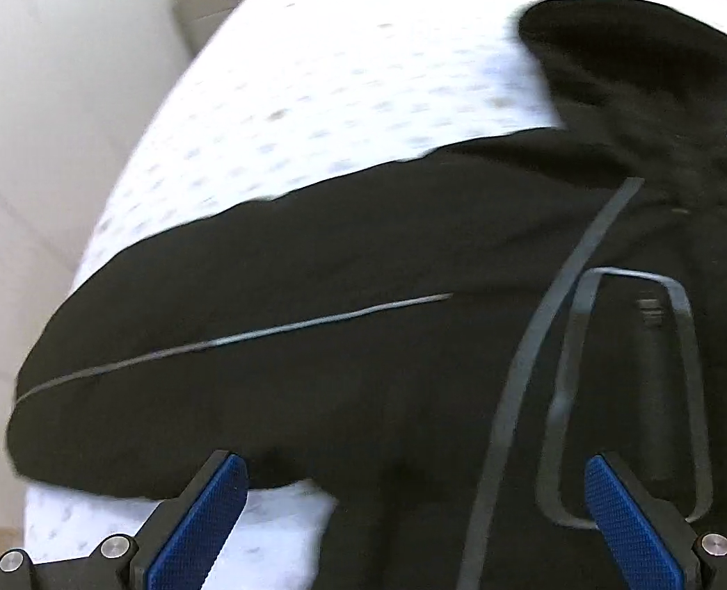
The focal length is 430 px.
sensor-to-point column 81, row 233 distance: 1.101 m
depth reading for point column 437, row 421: 0.220 m
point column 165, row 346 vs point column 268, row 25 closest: point column 165, row 346
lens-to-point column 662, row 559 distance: 0.056 m
